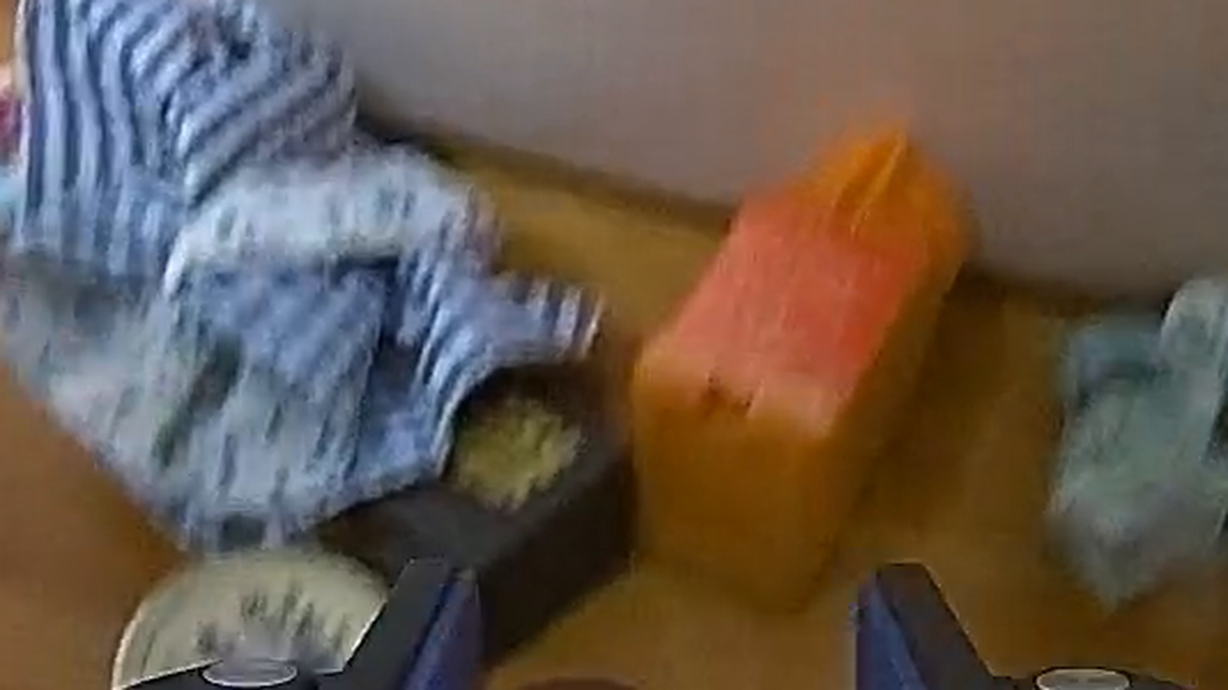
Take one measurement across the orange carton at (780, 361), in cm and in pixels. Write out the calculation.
Actual size ≈ 9.0 cm
Edge pixels: (681, 568), (894, 127)
Apparent size = √((894 - 681)² + (568 - 127)²) = 490 px
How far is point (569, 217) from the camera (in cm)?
38.4
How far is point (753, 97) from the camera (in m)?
0.341
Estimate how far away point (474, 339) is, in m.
0.295
